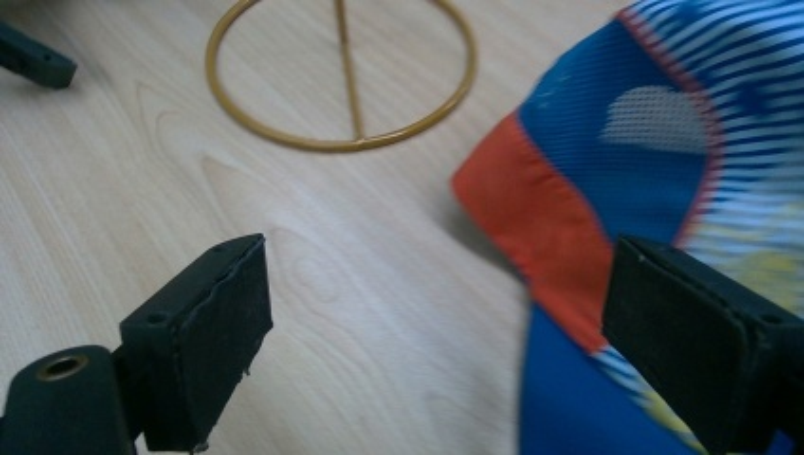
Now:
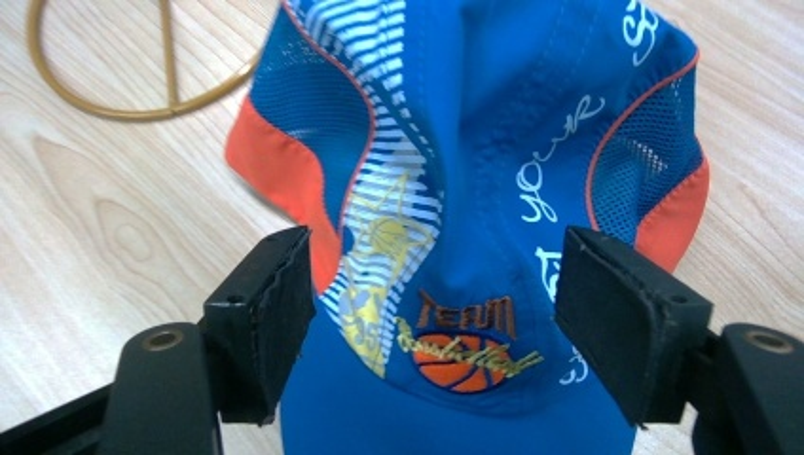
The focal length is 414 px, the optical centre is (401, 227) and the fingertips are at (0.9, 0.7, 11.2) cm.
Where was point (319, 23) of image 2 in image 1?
[715, 32]
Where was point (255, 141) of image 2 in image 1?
[507, 171]
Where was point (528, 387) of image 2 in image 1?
out of view
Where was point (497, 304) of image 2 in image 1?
out of view
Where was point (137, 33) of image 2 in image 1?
[316, 71]
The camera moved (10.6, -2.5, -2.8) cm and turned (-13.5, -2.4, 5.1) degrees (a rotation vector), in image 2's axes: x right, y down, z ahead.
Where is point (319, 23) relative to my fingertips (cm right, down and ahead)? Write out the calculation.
In image 1: (715, 32)
Lens distortion: small
Without the rotation = (715, 32) rotated by (13.5, 2.4, -5.1) degrees = (774, -152)
Disparity in x = 774 − 319 = 455 px
Pixels from centre = 774 − 401 = 373 px
Depth = (focal length × move right − pixels from centre × move ahead) / disparity = (414 × 10.6 − 373 × (-2.8)) / 455 = (4388.4 − (-1044.4)) / 455 = 5432.8 / 455 = 11.9 cm
Right of the camera = (x − centre x) × depth / focal length = (319 − 401) × 11.9 / 414 = -2.4 cm
Down from the camera = (y − centre y) × depth / focal length = (23 − 227) × 11.9 / 414 = -5.9 cm
From the fingertips = (right, down, depth) − fingertips = (-2.4, -5.9, 11.9) − (0.9, 0.7, 11.2) = (-3.3, -6.6, 0.7) cm
Is that point where the fingertips would close? no
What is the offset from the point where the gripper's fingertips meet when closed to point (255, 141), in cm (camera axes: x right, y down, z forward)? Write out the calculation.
In image 1: (507, 171)
Lens distortion: small
Without the rotation = (507, 171) rotated by (13.5, 2.4, -5.1) degrees = (523, 54)
Disparity in x = 523 − 255 = 268 px
Pixels from centre = 523 − 401 = 122 px
Depth = (focal length × move right − pixels from centre × move ahead) / disparity = (414 × 10.6 − 122 × (-2.8)) / 268 = (4388.4 − (-341.6)) / 268 = 4730 / 268 = 17.6 cm
Right of the camera = (x − centre x) × depth / focal length = (255 − 401) × 17.6 / 414 = -6.2 cm
Down from the camera = (y − centre y) × depth / focal length = (141 − 227) × 17.6 / 414 = -3.7 cm
From the fingertips = (right, down, depth) − fingertips = (-6.2, -3.7, 17.6) − (0.9, 0.7, 11.2) = (-7.1, -4.4, 6.4) cm
Is that point where the fingertips would close? no
